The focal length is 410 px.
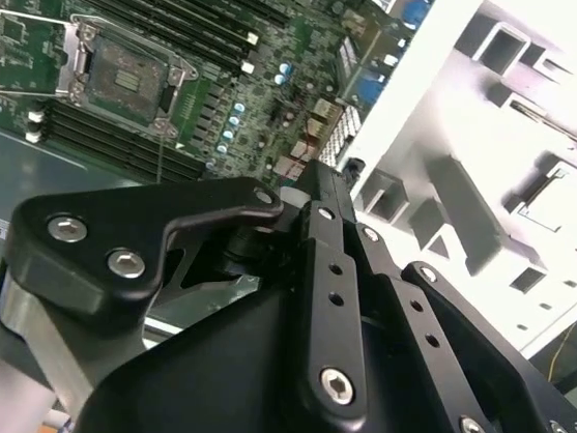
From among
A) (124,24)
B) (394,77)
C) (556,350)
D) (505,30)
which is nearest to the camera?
(394,77)

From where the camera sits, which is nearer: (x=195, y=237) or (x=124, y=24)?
(x=195, y=237)

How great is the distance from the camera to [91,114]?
352 millimetres

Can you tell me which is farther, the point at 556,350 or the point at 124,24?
the point at 556,350

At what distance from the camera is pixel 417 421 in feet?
0.235

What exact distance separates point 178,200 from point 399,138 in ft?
0.995

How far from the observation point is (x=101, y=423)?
0.174 ft

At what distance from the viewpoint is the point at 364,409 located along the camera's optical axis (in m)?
0.064

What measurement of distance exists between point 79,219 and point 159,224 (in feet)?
0.050

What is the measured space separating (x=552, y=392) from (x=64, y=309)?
0.100m

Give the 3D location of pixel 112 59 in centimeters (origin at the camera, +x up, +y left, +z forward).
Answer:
(12.5, 14.0, 32.3)

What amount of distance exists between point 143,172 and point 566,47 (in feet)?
1.218

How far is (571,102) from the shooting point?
33.6cm

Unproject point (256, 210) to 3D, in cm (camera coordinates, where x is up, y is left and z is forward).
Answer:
(0.2, 0.8, 10.8)

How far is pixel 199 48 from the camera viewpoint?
316 mm

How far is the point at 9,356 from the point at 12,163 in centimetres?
31.8

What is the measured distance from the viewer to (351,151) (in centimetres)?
19.7

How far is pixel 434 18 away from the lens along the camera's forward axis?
16.2 cm

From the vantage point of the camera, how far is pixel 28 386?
1.322 feet

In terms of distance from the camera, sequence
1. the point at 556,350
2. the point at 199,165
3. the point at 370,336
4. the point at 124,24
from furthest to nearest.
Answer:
the point at 556,350 → the point at 199,165 → the point at 124,24 → the point at 370,336

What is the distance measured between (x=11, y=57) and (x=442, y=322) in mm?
380

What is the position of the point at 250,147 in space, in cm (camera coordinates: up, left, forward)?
(6.1, 3.4, 36.4)

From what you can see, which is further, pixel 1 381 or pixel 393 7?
pixel 1 381
